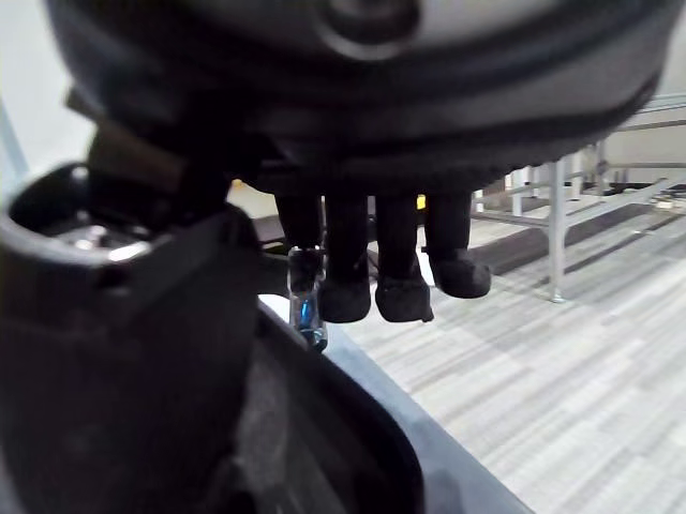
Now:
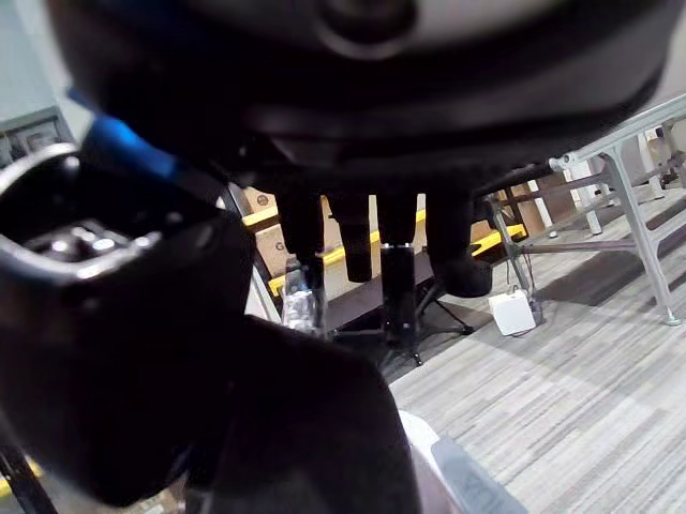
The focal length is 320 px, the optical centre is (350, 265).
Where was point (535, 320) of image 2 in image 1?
hidden
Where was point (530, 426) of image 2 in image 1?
[415, 365]
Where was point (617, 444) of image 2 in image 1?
[485, 390]
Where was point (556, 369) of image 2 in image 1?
[451, 321]
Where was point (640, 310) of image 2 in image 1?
[533, 285]
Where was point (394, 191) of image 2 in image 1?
on the gripper
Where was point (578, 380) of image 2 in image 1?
[466, 333]
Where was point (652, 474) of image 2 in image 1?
[508, 419]
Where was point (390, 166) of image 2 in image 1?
on the gripper
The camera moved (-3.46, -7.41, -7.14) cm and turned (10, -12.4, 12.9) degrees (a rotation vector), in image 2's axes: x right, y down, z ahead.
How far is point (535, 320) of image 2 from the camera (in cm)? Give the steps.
Match in image 1: hidden, so can't triangulate
Depth by eye ~ 149.6 cm
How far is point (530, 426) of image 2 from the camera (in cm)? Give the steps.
Match in image 1: (415, 365)
Lens distortion: small
Corrected for the turn = (415, 365) rotated by (-10, 12.4, -12.9) degrees = (531, 413)
Shift in y = 413 - 426 = -13 px
Pixels from centre = 413 - 265 = 148 px
Depth = (focal length * move down - pixels from centre * move ahead) / shift = (320 * (-7.41) - 148 * (-7.14)) / (-13) = (-2371.2 - (-1056.72)) / (-13) = -1314.48 / (-13) = 101.1 cm
